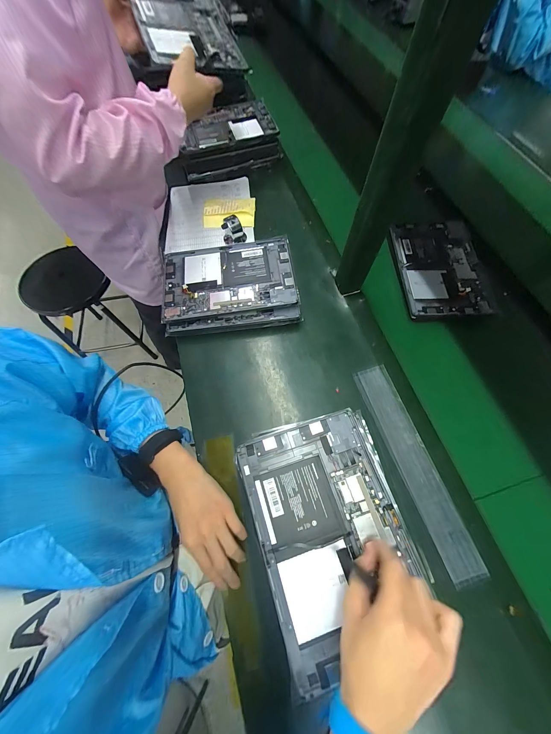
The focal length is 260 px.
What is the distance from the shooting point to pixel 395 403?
44.7 centimetres

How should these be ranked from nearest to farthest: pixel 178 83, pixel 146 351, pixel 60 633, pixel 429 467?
pixel 60 633
pixel 429 467
pixel 178 83
pixel 146 351

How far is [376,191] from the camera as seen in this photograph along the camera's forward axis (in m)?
0.366

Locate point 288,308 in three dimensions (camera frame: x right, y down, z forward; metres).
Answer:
(0.025, -0.111, 0.489)

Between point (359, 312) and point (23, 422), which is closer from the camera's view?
point (23, 422)

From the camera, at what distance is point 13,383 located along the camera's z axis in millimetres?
252

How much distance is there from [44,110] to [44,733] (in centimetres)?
63.0

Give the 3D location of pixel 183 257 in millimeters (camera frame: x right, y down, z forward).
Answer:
(-194, -231, 550)

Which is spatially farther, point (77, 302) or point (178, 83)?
point (77, 302)

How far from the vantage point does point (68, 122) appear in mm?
368

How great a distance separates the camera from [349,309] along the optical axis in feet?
1.730

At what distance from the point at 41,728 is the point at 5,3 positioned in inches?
26.35

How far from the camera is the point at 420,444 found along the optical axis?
425 mm

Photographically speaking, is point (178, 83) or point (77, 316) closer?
point (178, 83)

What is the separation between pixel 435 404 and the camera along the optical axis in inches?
18.81

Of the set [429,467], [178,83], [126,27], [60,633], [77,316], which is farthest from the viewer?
[77,316]

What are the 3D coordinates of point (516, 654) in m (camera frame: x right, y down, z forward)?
(0.301, 0.360, 0.324)

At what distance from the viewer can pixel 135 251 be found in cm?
64.4

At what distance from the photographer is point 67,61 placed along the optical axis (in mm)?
377

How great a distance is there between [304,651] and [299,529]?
0.109 meters

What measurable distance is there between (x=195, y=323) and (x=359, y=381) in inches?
12.90

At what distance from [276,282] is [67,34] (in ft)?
1.460
